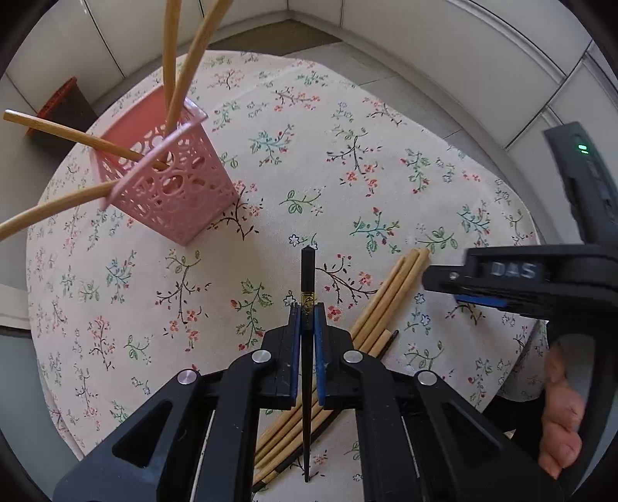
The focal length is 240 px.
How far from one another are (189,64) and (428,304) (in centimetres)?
22.9

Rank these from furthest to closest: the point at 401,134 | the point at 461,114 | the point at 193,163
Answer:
the point at 461,114, the point at 401,134, the point at 193,163

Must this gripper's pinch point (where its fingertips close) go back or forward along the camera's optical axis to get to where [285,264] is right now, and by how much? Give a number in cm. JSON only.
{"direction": "forward", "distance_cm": 5.3}

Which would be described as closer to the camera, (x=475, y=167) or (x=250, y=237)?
(x=250, y=237)

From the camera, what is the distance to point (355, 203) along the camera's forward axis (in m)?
0.20

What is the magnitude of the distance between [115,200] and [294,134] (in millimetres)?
176

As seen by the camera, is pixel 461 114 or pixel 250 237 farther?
pixel 461 114

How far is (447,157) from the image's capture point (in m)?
0.21

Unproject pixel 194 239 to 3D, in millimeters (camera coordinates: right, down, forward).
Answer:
(-98, -11, 189)

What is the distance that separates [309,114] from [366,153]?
0.08 meters

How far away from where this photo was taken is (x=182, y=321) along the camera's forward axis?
0.557 ft

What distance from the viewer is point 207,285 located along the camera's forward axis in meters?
0.18

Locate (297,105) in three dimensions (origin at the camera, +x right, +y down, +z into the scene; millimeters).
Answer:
(-13, -163, 229)

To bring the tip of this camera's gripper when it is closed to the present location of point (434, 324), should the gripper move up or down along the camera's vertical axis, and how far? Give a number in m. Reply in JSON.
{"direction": "down", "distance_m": 0.025}

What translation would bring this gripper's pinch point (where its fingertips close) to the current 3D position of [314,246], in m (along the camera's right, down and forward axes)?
(0.004, -0.039, 0.057)

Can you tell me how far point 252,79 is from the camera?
0.813 ft

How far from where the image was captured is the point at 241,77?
0.25 metres

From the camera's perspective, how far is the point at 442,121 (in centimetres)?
56.8

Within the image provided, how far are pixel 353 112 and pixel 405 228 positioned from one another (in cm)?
14.2

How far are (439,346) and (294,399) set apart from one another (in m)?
0.15

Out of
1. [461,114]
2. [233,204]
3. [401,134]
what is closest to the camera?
[233,204]

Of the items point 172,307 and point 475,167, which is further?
point 475,167

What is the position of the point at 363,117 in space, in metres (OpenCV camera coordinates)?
(0.059, -0.148, 0.226)

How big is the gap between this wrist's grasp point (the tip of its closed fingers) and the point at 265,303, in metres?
0.06

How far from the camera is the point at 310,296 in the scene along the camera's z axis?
0.12 meters

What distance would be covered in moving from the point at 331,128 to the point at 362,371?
0.22 metres

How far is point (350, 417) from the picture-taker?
0.15 meters
